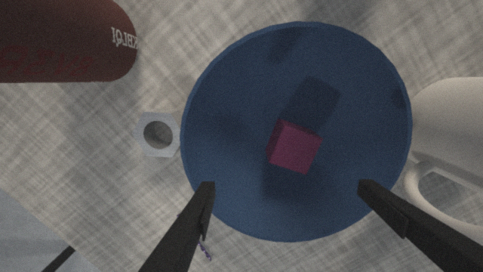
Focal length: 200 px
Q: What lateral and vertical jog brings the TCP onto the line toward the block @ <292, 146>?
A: 11 mm to the right, 15 mm up.
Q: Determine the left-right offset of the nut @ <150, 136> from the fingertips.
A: 109 mm to the left.
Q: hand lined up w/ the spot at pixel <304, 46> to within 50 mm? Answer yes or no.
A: No.
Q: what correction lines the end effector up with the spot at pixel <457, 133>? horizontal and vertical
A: 115 mm to the right, 29 mm up.
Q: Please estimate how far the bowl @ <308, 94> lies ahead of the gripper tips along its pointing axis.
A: 65 mm.
